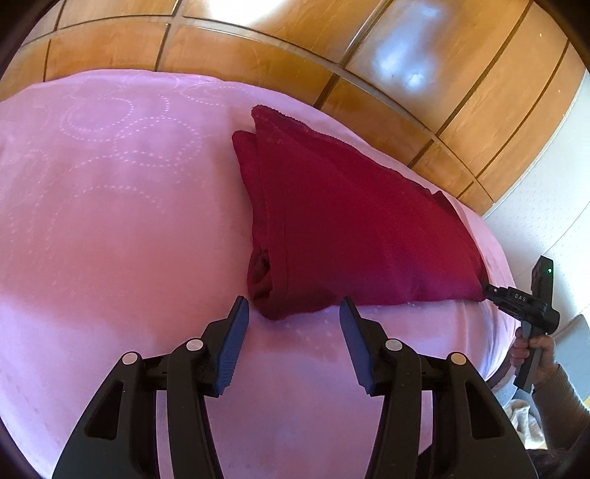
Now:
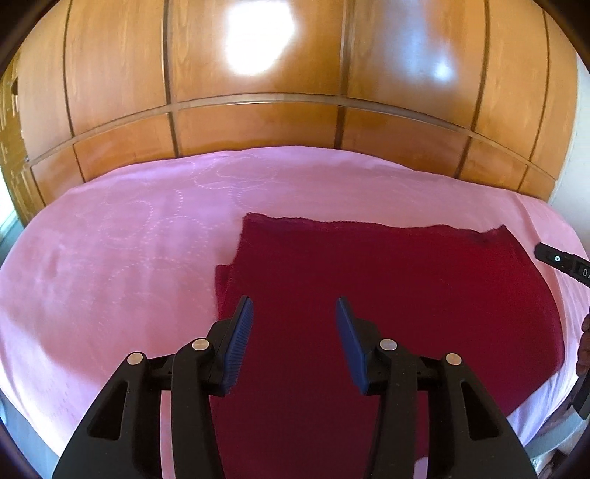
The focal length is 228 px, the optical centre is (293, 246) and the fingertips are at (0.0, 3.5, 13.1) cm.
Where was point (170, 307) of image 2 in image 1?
[160, 204]
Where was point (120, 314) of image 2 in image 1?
[86, 209]
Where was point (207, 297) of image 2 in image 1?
[207, 198]
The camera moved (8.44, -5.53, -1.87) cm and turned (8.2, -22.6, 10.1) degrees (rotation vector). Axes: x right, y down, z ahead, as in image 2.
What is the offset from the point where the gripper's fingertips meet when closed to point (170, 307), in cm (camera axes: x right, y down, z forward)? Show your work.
In image 1: (160, 204)
Lens distortion: large, but it mostly cancels out here
With the camera's turn undone = (160, 204) rotated by (-8.2, 22.6, -10.1) degrees = (261, 254)
Shift in x = 261 - 170 = 91 px
Pixels from centre = 261 - 293 = -32 px
Depth = (focal length × move right - pixels from centre × move ahead) / shift = (228 × 8.44 - (-32) × (-1.87)) / 91 = (1924.32 - 59.84) / 91 = 1864.48 / 91 = 20.5 cm
Right of the camera ≈ -12.9 cm
Down from the camera ≈ 6.3 cm
Offset = (right, down, depth) - fingertips = (-12.9, 6.3, 20.5) - (0.0, 3.5, 13.1) = (-12.9, 2.8, 7.4) cm
If I closed now, would that point be between the fingertips? no
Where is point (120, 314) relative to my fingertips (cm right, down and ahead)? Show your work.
In image 1: (86, 209)
Lens distortion: too large to triangulate
Depth by eye ≈ 17.9 cm
Right of the camera ≈ -18.3 cm
Down from the camera ≈ 7.2 cm
Offset = (right, down, depth) - fingertips = (-18.3, 7.2, 17.9) - (0.0, 3.5, 13.1) = (-18.3, 3.7, 4.8) cm
If I closed now, would that point be between the fingertips? no
